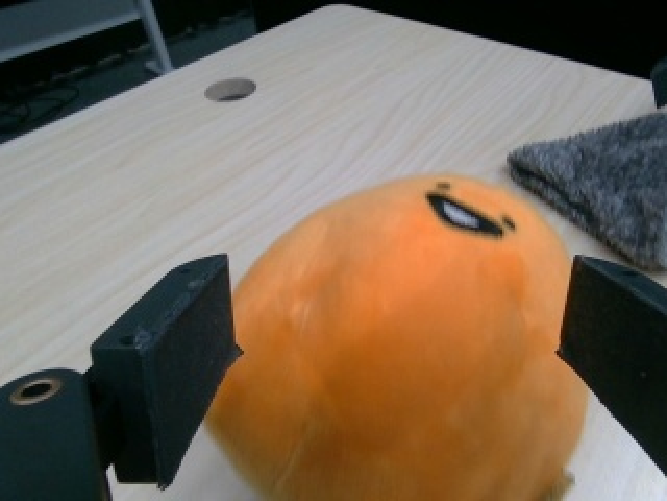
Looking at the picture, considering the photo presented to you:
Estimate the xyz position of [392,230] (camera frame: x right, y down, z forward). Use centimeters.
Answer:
(1.8, -0.6, 13.6)

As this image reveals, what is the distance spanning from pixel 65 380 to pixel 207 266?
3.4 cm

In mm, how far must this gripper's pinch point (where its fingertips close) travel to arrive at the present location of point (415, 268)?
15

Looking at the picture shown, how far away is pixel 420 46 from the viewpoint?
48.7cm

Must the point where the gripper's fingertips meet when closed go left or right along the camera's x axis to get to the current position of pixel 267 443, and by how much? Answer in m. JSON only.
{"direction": "left", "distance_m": 0.034}

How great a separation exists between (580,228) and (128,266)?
0.288 m

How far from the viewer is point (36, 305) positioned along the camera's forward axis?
27.3cm

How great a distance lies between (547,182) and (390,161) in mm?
114

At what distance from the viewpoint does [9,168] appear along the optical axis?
376 mm

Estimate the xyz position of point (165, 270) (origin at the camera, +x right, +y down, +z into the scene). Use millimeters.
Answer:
(-102, 12, 283)

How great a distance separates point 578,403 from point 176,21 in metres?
2.358

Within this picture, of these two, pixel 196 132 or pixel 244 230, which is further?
pixel 196 132

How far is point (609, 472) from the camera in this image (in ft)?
0.603

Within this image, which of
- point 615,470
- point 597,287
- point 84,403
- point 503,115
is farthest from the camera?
point 503,115

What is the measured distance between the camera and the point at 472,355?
4.67 inches

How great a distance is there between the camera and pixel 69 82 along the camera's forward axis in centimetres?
197.3

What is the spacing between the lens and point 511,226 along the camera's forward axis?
0.145 m

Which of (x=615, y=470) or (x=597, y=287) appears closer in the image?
(x=597, y=287)

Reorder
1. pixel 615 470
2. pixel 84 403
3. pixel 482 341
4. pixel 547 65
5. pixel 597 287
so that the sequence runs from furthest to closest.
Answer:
pixel 547 65, pixel 615 470, pixel 482 341, pixel 597 287, pixel 84 403

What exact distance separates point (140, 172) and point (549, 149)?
303 millimetres

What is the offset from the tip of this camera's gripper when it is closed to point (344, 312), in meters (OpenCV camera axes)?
(-0.013, 0.009, 0.012)

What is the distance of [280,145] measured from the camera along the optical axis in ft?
1.220

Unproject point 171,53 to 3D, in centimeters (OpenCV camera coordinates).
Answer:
(-71.8, -88.0, 205.4)

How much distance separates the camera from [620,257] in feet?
0.860

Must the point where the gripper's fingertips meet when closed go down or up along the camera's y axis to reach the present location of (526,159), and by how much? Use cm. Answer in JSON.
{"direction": "up", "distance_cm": 7.1}

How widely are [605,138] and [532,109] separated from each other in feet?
0.288

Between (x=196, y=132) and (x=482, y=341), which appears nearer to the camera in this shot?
(x=482, y=341)
